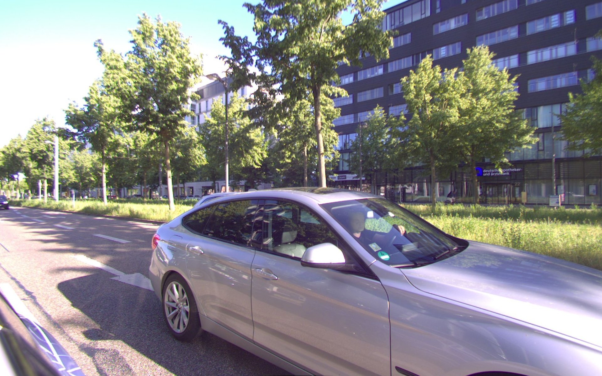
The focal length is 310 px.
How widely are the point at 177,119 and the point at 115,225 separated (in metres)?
5.94

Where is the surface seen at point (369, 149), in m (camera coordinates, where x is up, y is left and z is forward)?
(3.76, -7.58, 32.35)

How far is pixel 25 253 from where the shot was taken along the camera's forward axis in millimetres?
8186

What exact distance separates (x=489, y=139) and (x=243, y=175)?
2885 centimetres

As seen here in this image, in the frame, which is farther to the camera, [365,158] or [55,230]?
[365,158]

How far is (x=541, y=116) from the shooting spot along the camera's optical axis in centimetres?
3518

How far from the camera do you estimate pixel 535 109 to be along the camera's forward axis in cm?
3558

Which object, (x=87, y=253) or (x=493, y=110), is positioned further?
(x=493, y=110)

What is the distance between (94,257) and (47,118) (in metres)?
39.5

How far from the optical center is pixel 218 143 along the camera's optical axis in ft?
98.4

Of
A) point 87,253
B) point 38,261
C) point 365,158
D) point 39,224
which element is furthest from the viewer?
point 365,158

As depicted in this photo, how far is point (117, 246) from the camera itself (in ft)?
29.7

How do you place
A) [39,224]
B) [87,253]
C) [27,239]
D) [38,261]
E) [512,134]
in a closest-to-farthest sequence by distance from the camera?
[38,261] → [87,253] → [27,239] → [39,224] → [512,134]

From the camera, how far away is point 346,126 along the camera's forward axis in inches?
2042

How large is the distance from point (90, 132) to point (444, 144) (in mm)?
28440

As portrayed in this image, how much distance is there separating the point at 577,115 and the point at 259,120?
24.1m

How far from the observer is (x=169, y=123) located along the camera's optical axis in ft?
50.2

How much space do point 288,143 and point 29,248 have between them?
18.4 meters

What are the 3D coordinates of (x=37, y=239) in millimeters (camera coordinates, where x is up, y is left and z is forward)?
(-1752, 8902, 10769)

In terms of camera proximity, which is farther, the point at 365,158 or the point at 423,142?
the point at 365,158

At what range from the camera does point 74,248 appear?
884 cm

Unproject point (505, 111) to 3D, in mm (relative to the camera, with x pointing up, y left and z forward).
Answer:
(5822, -16573, 24779)

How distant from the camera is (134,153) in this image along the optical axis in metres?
44.1
